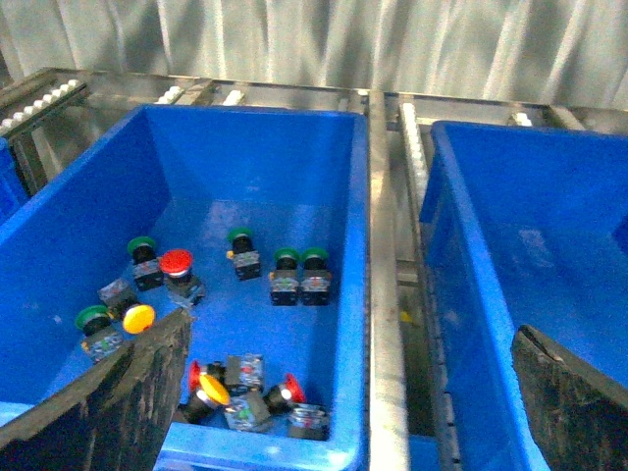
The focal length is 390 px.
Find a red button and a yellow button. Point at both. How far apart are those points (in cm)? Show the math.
Red button: pixel (177, 261), depth ≈ 51.2 cm
Yellow button: pixel (137, 318), depth ≈ 47.2 cm
Offset in the image plane ≈ 7.5 cm
Depth offset = 51.2 - 47.2 = 4.0 cm
Distance = sqrt(offset in the image plane^2 + depth offset^2) = sqrt(7.5^2 + 4.0^2) = 8.5 cm
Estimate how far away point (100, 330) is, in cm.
46.6
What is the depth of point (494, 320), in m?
0.31
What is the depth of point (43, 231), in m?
0.43
